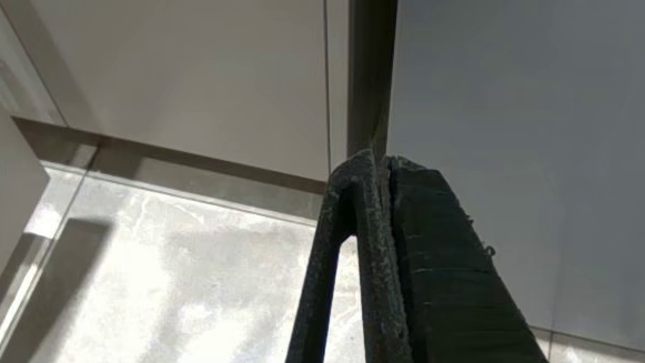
The camera depth at the spot at (x=492, y=48) is 0.461 m.
The spot at (x=537, y=112) appears at a camera distance of 0.505 m.
The spot at (x=293, y=103) is at a depth of 0.726 m.
The z-distance from the camera to the spot at (x=81, y=353) is 0.850 m.
